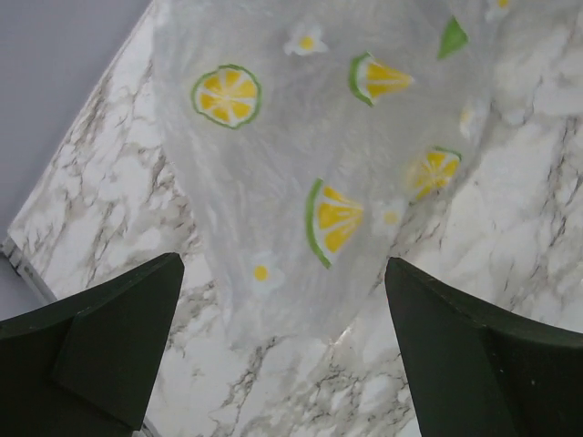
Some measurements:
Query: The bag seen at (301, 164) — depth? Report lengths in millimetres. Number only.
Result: 292
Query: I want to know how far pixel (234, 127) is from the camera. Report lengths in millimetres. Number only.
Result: 302
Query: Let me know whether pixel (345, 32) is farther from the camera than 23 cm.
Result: Yes.
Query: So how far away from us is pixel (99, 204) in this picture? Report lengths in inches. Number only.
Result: 21
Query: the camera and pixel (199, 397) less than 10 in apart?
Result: No.
